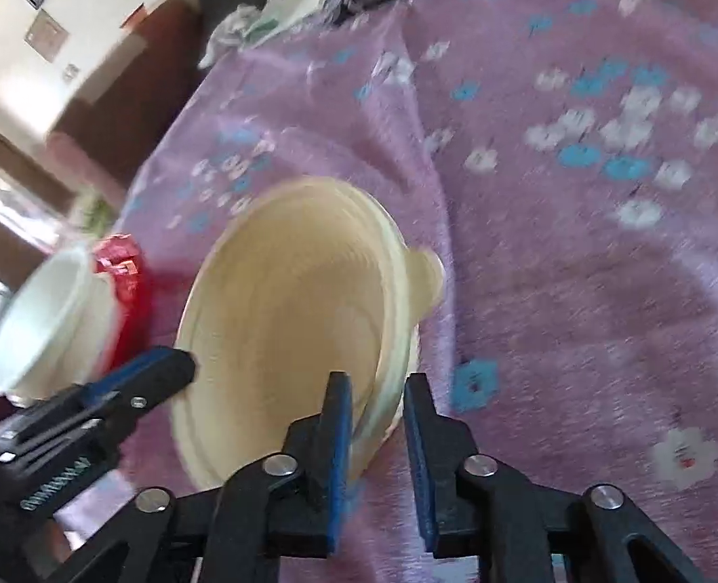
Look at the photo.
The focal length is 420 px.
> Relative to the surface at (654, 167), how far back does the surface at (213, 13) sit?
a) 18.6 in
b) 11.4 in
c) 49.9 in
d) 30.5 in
c)
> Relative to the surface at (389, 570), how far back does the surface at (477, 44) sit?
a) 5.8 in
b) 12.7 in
a)
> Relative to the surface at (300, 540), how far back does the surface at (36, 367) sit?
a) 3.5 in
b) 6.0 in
b)
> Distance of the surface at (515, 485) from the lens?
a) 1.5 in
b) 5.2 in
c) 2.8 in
c)
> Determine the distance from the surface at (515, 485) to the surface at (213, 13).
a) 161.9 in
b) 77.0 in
b)
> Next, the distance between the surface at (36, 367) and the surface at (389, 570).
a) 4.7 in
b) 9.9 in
b)
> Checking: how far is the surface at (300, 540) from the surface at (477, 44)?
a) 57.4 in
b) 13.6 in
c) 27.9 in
b)
